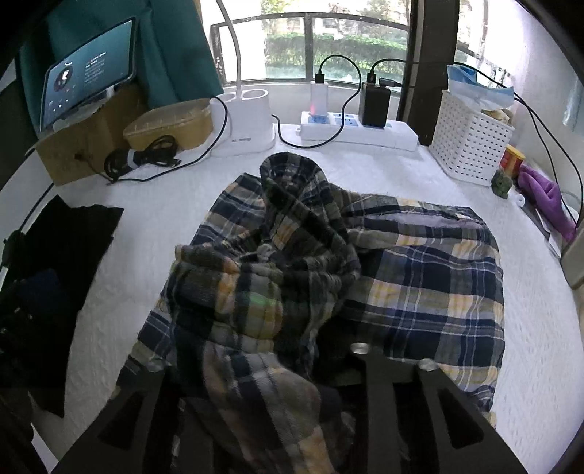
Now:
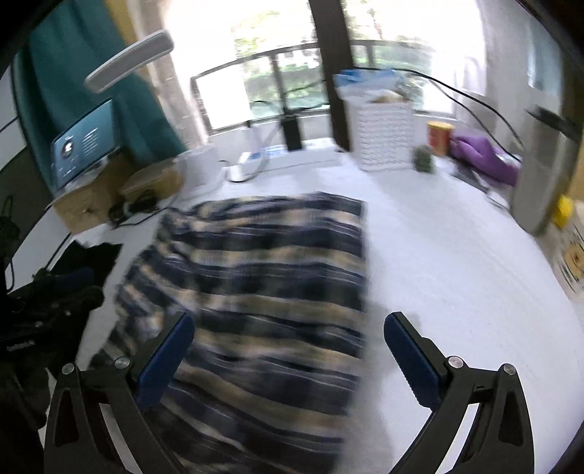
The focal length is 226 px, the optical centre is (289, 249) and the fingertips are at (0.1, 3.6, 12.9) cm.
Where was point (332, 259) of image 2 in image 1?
[495, 314]
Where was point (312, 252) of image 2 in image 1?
[485, 304]
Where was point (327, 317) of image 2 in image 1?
[488, 382]
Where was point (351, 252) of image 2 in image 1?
[501, 303]
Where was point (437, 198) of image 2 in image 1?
[514, 231]
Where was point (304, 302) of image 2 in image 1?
[474, 369]
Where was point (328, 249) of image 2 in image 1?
[493, 300]
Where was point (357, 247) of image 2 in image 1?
[502, 295]
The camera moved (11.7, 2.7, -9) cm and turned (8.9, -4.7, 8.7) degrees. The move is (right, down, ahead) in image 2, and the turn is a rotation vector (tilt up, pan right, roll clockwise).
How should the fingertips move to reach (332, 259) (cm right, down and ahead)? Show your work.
Same point in image 1: (495, 314)
Lens distortion: too large to triangulate
Depth: about 18.1 cm
Right of the camera = (x - centre x) * depth / focal length = (332 - 289) * 18.1 / 226 = 3.4 cm
Down from the camera = (y - centre y) * depth / focal length = (259 - 249) * 18.1 / 226 = 0.8 cm
From the fingertips = (right, down, depth) - fingertips = (3.4, 0.8, 18.1) - (0.1, 3.6, 12.9) = (3.3, -2.8, 5.2) cm
Between the fingers? no
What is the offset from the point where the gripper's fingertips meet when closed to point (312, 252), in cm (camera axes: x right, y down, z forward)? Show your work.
Same point in image 1: (485, 304)
Lens distortion: too large to triangulate
Depth: about 18.8 cm
Right of the camera = (x - centre x) * depth / focal length = (312 - 289) * 18.8 / 226 = 1.9 cm
Down from the camera = (y - centre y) * depth / focal length = (252 - 249) * 18.8 / 226 = 0.2 cm
From the fingertips = (right, down, depth) - fingertips = (1.9, 0.2, 18.8) - (0.1, 3.6, 12.9) = (1.8, -3.4, 5.9) cm
Between the fingers? no
